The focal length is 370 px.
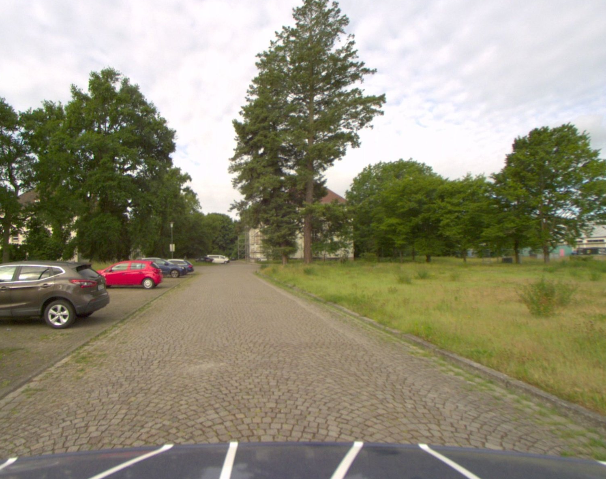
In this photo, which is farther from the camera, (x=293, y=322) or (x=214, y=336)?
(x=293, y=322)

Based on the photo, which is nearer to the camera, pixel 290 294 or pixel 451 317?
pixel 451 317

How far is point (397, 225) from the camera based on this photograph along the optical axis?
4765cm

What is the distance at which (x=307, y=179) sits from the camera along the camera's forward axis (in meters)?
38.6

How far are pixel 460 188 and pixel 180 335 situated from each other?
4333 centimetres

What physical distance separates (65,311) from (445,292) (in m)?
14.1

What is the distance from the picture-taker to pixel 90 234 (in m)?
40.8

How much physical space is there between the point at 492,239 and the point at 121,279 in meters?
31.8

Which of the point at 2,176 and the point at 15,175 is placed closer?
the point at 2,176

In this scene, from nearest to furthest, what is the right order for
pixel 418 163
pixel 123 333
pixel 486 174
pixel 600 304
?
pixel 123 333 < pixel 600 304 < pixel 486 174 < pixel 418 163

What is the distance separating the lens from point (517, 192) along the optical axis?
32.2 meters

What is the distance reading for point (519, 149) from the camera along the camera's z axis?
117 feet

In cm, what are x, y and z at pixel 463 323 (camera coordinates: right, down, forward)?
(346, 192, 908)

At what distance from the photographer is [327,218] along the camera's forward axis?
129ft

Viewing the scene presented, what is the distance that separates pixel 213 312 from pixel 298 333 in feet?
11.5

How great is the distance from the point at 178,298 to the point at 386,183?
5257 cm

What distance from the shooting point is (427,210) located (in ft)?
162

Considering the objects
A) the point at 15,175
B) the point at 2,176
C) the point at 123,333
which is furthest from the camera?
the point at 15,175

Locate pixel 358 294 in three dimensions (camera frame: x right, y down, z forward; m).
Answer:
(1.94, 2.15, 14.84)

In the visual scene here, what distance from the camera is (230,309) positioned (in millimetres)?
11175

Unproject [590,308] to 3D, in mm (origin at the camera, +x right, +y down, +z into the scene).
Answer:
(7429, 1898, 11437)

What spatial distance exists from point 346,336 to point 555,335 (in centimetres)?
392

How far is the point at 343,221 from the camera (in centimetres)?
4068
